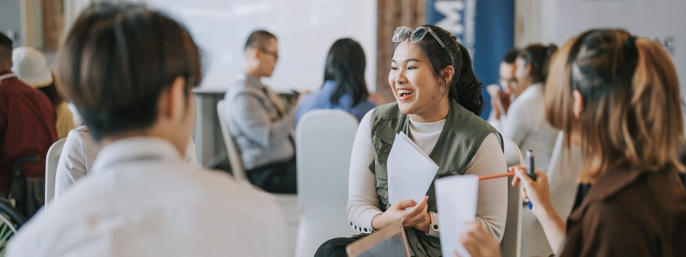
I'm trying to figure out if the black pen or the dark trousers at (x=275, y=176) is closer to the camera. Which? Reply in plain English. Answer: The black pen and the dark trousers at (x=275, y=176) differ in depth, and the closer of them is the black pen.
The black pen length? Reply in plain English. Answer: End to end, the black pen spans about 0.14 m.
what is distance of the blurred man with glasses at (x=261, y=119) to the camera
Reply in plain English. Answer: In camera coordinates, the blurred man with glasses at (x=261, y=119) has a depth of 3.85 m.
